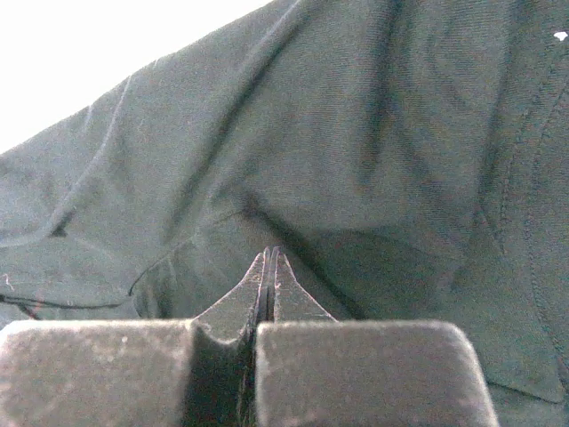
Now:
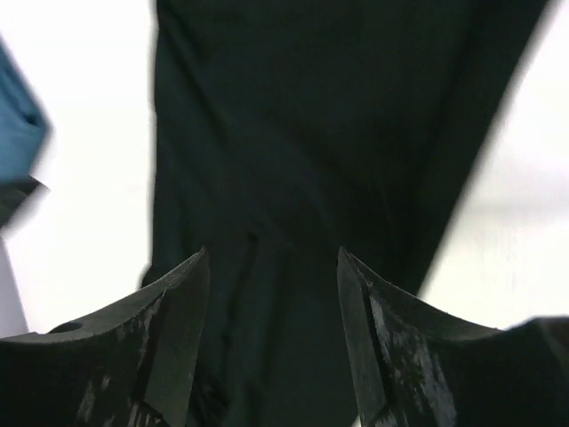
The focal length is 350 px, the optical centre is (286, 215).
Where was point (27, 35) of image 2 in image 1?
out of view
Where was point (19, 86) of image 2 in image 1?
out of view
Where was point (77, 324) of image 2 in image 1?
on the gripper
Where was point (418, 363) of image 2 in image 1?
on the gripper
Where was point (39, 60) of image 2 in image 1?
out of view
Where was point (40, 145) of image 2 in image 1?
out of view
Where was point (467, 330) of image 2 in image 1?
on the gripper
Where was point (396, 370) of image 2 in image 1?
on the gripper
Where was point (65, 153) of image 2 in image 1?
out of view
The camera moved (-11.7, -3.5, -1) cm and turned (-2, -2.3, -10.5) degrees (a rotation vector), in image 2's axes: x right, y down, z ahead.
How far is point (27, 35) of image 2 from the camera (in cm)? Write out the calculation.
Same point in image 1: out of view, so can't triangulate
Depth ≈ 39.2 cm
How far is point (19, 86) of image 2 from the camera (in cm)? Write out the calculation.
Same point in image 1: out of view, so can't triangulate
Depth ≈ 42.0 cm
